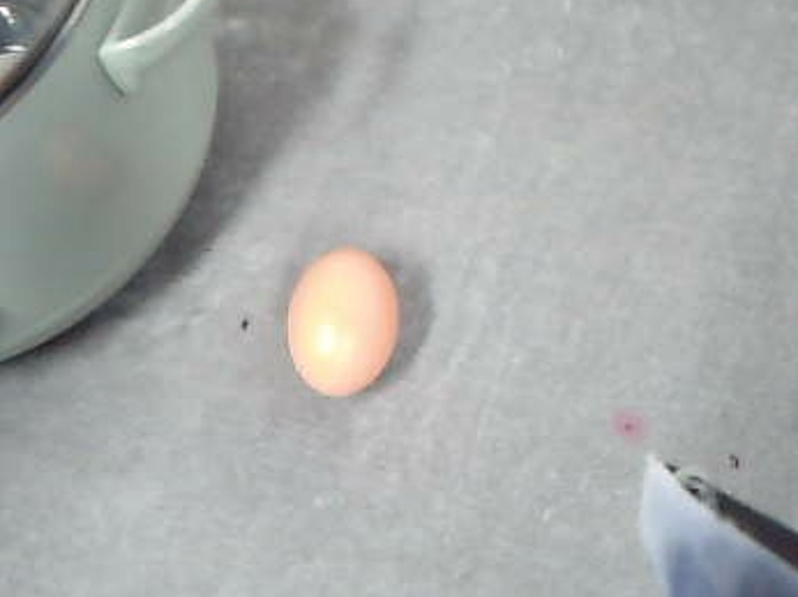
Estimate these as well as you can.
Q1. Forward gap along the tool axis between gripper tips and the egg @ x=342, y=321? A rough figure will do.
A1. Approx. 24 cm

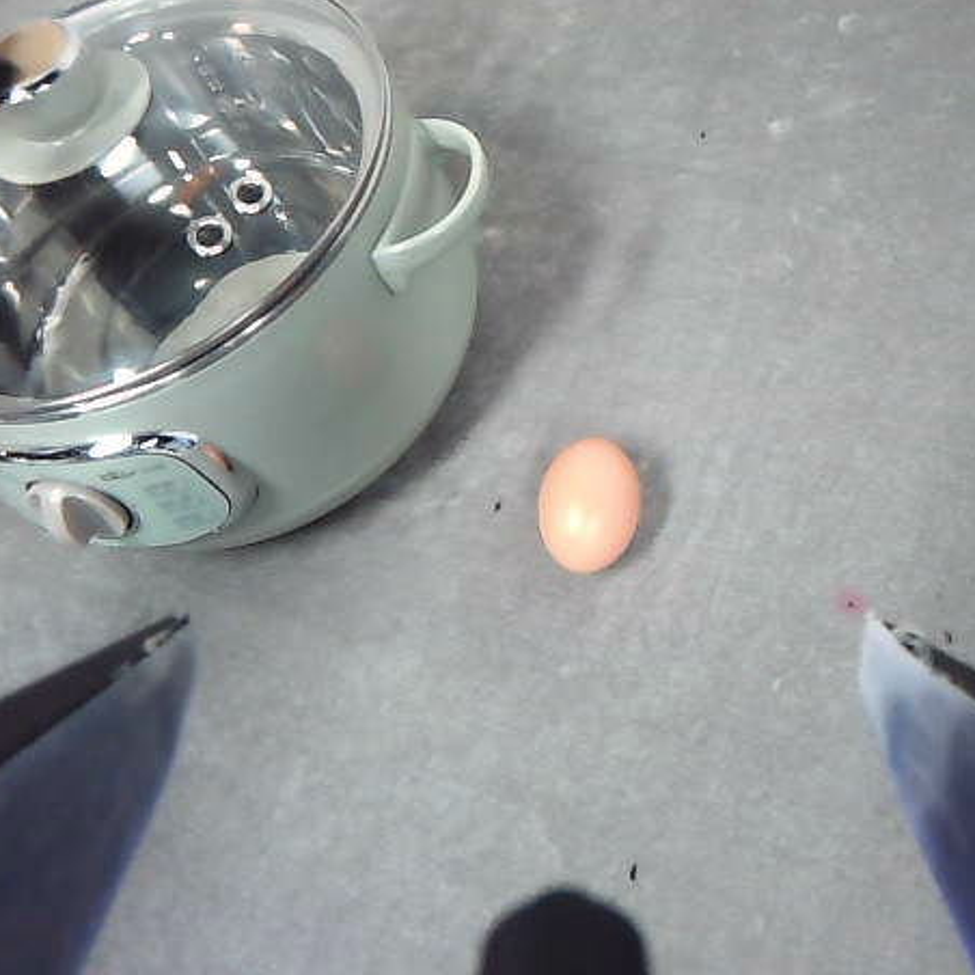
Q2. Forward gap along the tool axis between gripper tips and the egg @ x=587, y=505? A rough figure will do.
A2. Approx. 24 cm

